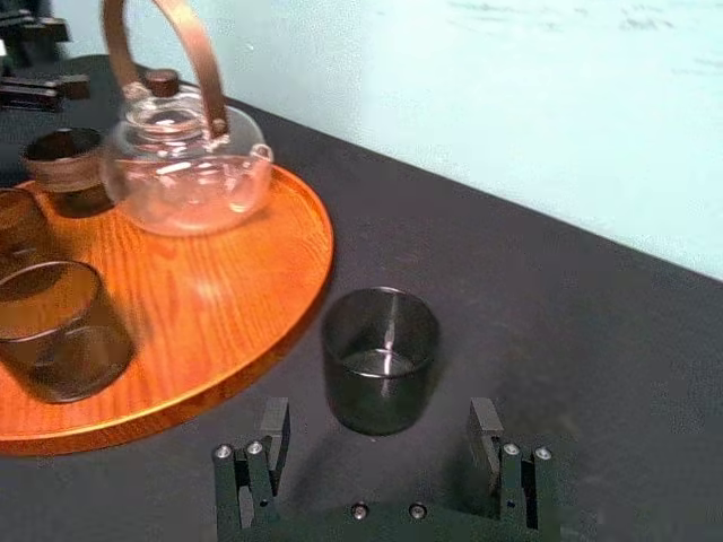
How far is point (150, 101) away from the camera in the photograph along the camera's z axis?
360 millimetres

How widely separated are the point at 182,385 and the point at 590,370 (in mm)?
260

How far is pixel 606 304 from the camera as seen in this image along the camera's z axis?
331 mm

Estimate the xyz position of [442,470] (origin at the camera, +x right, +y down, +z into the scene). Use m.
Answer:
(0.042, 0.104, 0.240)

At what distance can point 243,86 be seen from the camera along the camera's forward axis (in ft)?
2.036

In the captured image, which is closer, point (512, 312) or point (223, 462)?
point (223, 462)

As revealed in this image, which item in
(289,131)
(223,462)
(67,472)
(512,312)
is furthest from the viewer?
(289,131)

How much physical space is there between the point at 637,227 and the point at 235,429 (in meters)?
0.354

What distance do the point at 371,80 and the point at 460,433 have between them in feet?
1.232

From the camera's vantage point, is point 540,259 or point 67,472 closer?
point 67,472

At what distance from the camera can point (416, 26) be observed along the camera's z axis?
410mm

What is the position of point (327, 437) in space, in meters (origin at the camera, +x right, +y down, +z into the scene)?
(-0.021, 0.092, 0.254)

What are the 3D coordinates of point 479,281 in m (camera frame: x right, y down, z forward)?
(0.091, 0.003, 0.351)

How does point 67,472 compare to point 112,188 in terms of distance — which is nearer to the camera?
point 67,472

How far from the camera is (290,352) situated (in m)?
0.298

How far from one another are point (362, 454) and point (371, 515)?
0.426ft

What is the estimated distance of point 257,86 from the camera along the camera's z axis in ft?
1.970

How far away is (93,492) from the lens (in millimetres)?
229

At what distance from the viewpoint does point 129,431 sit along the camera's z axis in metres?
0.243

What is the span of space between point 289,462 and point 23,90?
1.145ft

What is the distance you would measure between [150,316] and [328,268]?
13.3cm

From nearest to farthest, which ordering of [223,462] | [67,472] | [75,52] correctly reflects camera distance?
[223,462] < [67,472] < [75,52]

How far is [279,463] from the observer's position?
155 millimetres
